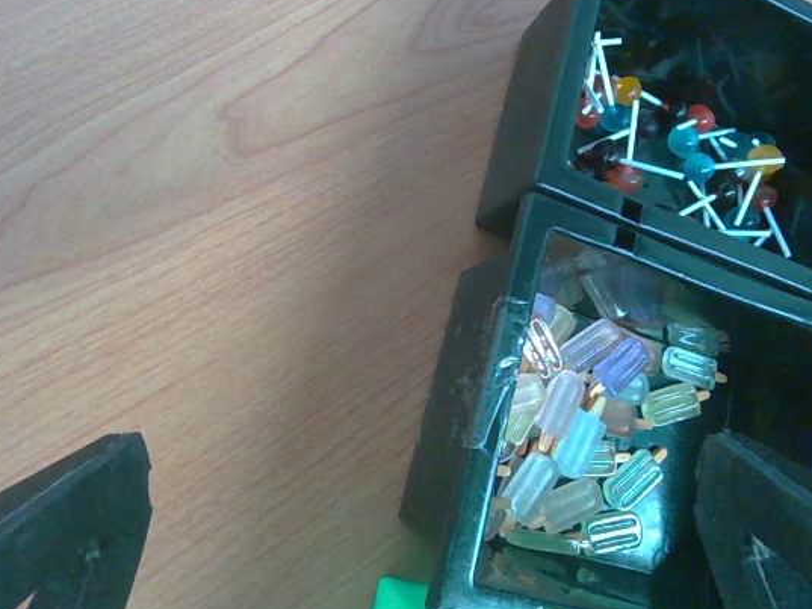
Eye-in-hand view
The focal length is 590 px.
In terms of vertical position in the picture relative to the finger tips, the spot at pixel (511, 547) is further down.
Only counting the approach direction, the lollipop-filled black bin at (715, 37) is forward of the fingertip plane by 7.8in.
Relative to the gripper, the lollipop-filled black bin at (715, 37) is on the right.
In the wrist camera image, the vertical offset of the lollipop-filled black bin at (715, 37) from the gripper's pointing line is 2.0in up.
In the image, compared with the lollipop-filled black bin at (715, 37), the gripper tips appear lower.
